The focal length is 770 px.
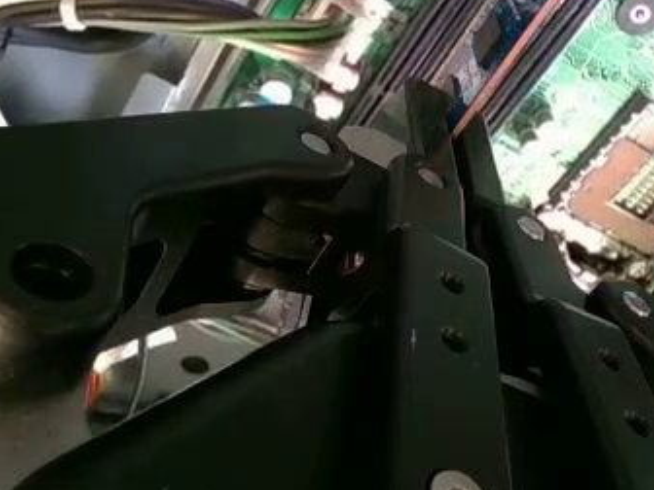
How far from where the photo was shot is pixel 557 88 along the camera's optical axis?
0.200 meters

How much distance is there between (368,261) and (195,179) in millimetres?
27

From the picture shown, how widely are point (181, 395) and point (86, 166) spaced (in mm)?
27

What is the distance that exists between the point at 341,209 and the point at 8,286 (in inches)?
2.17

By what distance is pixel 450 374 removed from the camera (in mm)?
77

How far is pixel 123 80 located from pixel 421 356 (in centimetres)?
16.9

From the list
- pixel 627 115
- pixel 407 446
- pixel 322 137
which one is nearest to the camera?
pixel 407 446

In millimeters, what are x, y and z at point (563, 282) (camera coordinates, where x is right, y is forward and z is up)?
(35, 113, -6)

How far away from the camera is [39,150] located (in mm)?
83

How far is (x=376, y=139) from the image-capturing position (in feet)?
0.433

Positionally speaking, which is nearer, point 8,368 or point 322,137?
point 8,368

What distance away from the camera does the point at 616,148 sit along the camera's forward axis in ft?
0.683

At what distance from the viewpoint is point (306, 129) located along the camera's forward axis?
0.116 m

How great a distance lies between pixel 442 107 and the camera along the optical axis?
148 millimetres

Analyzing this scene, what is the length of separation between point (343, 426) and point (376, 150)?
64 mm

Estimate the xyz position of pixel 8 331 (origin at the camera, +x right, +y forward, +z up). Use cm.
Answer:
(-2.6, 6.6, -0.7)

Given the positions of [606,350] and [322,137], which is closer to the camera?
[606,350]

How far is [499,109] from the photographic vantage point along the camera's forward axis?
7.77 inches

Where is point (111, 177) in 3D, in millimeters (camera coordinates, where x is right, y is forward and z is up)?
(-23, 85, 7)

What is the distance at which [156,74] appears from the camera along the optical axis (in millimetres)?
217

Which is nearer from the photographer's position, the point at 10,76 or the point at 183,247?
the point at 183,247

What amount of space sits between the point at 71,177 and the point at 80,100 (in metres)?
0.155

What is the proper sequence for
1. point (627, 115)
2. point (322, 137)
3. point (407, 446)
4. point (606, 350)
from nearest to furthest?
1. point (407, 446)
2. point (606, 350)
3. point (322, 137)
4. point (627, 115)
